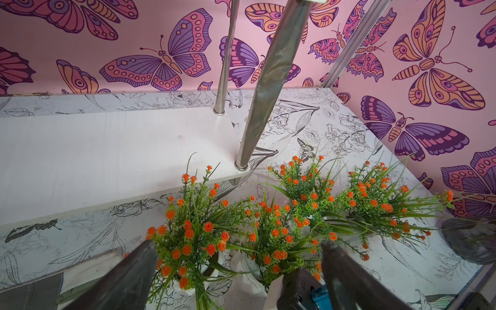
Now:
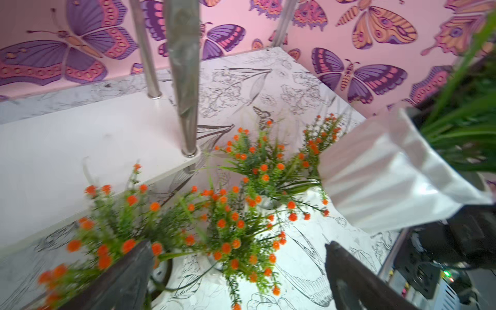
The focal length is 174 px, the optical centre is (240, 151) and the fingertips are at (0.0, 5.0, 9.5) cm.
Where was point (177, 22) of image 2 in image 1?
[274, 70]
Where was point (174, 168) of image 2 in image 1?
[227, 176]
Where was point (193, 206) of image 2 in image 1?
[250, 211]
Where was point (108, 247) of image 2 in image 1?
[191, 223]
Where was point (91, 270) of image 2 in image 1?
[175, 238]
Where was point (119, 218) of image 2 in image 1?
[196, 204]
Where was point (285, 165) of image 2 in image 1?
[334, 198]
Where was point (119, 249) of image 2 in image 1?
[201, 227]
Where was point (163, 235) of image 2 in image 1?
[228, 227]
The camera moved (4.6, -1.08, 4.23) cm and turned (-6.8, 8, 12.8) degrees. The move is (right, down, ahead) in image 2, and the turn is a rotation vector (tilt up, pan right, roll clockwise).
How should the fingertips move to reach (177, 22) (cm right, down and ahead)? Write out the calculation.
In image 1: (274, 70)
Lens distortion: small
Without the rotation = (274, 70) rotated by (6.8, -8, -12.8) degrees = (229, 41)
Parallax in x = 229 - 177 = 52 px
Pixels from centre = 229 - 240 = -11 px
Depth = (focal length * move right - pixels from centre * move ahead) / parallax = (174 * 4.6 - (-11) * 4.23) / 52 = (800.4 - (-46.53)) / 52 = 846.93 / 52 = 16.3 cm
Right of the camera: about -5.8 cm
Down from the camera: about -11.3 cm
From the fingertips = (right, down, depth) - fingertips = (-5.8, -11.3, 16.3) - (0.0, 5.0, 9.5) = (-5.8, -16.3, 6.8) cm
Would closing now pinch that exact spot? no
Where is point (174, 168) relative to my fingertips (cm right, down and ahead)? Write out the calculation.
In image 1: (227, 176)
Lens distortion: small
Without the rotation = (227, 176) rotated by (6.8, -8, -12.8) degrees = (206, 161)
Parallax in x = 206 - 174 = 32 px
Pixels from centre = 206 - 240 = -34 px
Depth = (focal length * move right - pixels from centre * move ahead) / parallax = (174 * 4.6 - (-34) * 4.23) / 32 = (800.4 - (-143.82)) / 32 = 944.22 / 32 = 29.5 cm
Right of the camera: about -11.1 cm
Down from the camera: about 2.7 cm
From the fingertips = (right, down, depth) - fingertips = (-11.1, 2.7, 29.5) - (0.0, 5.0, 9.5) = (-11.1, -2.3, 20.0) cm
Would closing now pinch that exact spot? no
